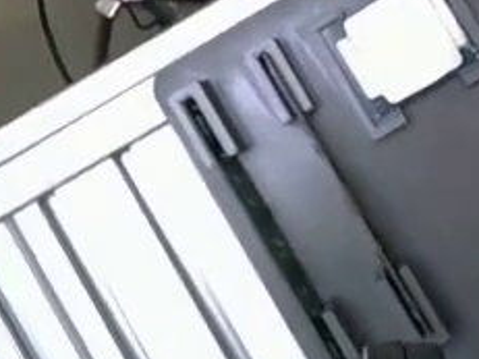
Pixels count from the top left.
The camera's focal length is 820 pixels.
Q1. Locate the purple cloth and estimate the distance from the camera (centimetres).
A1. I don't see any purple cloth in this image.

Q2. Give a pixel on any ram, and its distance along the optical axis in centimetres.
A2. [291, 252], 35.1 cm

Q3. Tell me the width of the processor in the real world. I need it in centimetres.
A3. The processor measures 4.5 cm across.

